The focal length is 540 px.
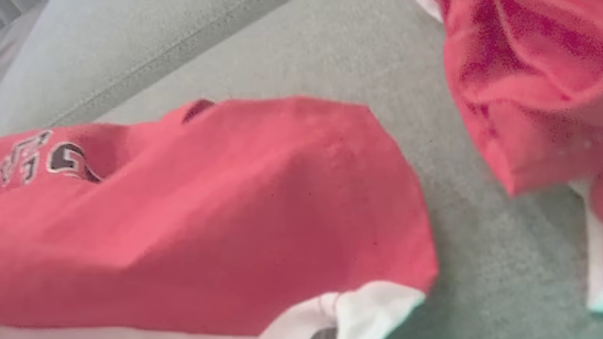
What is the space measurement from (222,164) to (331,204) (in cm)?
2.6

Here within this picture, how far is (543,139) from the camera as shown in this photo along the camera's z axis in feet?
0.308

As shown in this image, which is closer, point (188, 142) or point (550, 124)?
point (550, 124)

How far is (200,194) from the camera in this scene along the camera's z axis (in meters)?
0.117

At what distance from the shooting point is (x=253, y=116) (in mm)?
129

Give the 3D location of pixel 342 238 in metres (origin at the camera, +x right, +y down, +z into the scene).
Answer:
(0.009, 0.014, 0.113)

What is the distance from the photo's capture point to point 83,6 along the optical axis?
651mm

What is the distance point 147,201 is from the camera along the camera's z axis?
12.5cm

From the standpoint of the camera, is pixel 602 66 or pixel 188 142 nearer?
pixel 602 66

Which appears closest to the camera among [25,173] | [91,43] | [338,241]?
[338,241]

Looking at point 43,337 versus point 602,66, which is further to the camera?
point 43,337

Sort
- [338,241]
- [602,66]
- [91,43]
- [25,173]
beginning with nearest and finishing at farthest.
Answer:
[602,66] → [338,241] → [25,173] → [91,43]

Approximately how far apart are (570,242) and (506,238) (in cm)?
1.3

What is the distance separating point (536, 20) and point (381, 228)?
0.159 feet

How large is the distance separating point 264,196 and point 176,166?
0.026 metres

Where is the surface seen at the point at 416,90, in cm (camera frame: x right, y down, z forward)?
(3.5, -2.3, 17.1)

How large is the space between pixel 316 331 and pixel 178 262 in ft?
0.103

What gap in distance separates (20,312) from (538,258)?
0.107m

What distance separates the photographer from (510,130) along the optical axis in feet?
0.322

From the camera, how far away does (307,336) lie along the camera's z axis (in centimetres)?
10.1

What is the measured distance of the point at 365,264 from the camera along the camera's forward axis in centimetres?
11.1

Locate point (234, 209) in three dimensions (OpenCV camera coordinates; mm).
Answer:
(-13, 8, 111)

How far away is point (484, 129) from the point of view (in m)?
0.119
